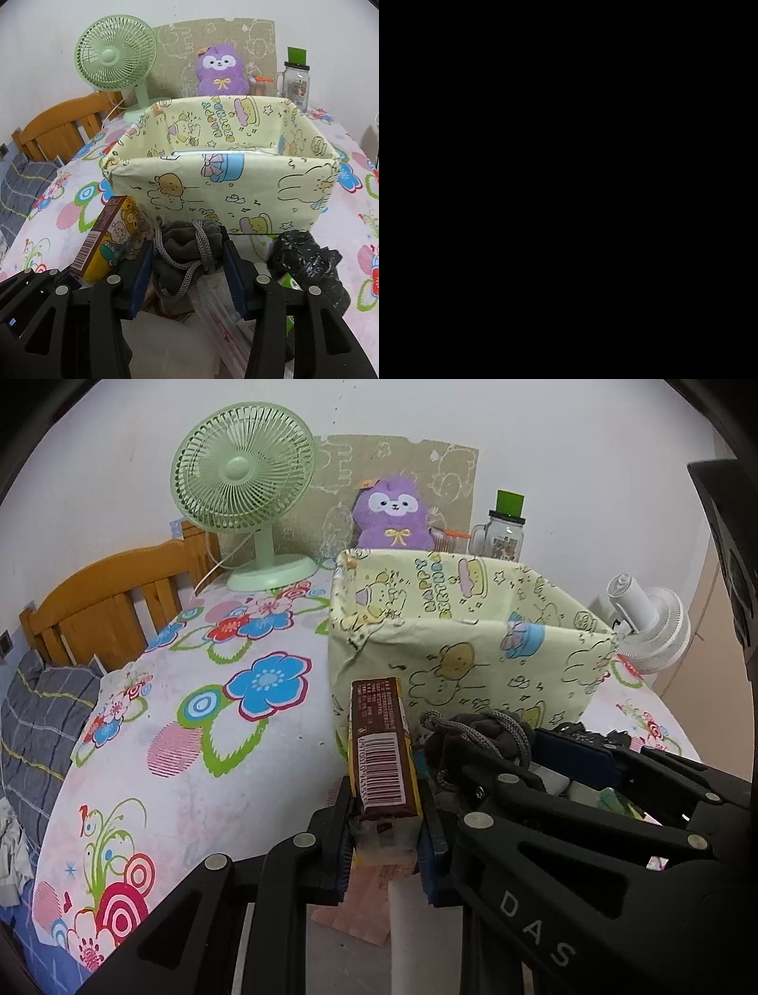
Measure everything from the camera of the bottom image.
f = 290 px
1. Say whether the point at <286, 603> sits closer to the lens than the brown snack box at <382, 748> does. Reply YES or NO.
NO.
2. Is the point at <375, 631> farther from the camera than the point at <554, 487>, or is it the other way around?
The point at <554, 487>.
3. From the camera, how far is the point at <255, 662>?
Approximately 10.7 inches.
